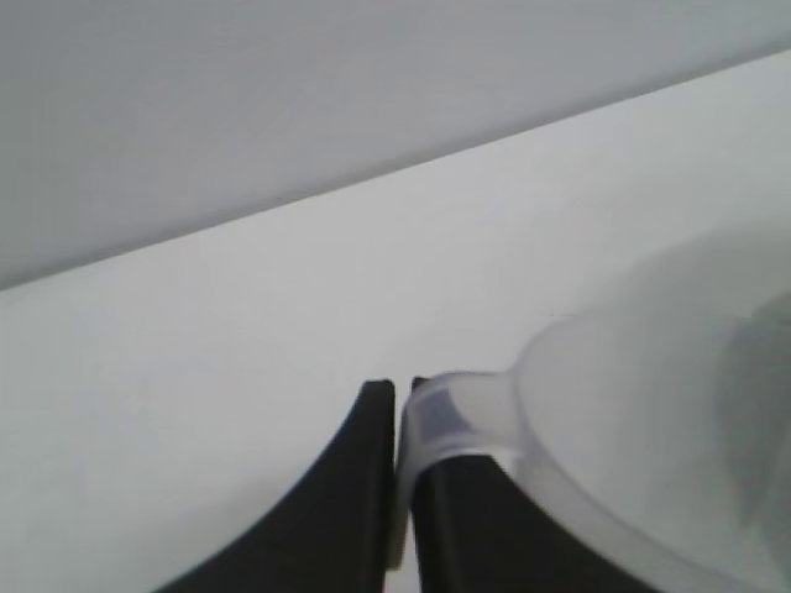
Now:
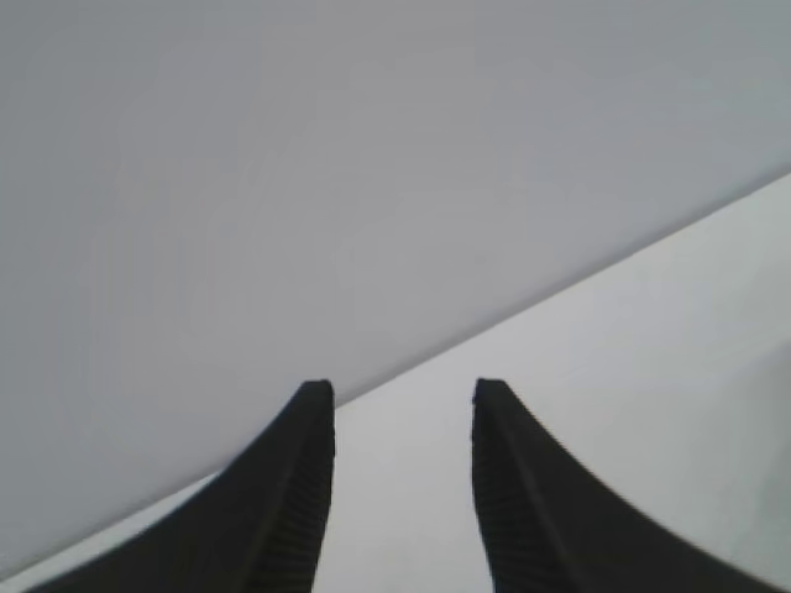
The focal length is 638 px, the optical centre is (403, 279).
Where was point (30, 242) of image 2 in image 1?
out of view
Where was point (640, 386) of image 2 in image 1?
[465, 275]
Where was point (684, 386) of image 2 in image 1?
[518, 280]
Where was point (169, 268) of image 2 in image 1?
out of view
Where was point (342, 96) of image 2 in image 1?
out of view
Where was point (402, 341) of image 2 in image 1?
[156, 181]
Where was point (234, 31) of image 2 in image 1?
out of view
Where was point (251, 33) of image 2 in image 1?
out of view
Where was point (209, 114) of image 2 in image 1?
out of view
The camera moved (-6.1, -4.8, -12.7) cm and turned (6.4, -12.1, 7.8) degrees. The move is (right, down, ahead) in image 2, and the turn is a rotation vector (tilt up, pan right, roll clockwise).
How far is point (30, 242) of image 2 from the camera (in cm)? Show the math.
Match in image 1: out of view, so can't triangulate
Estimated depth ≈ 40.5 cm
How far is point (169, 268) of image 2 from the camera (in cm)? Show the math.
Match in image 1: out of view, so can't triangulate
Estimated depth ≈ 42.7 cm
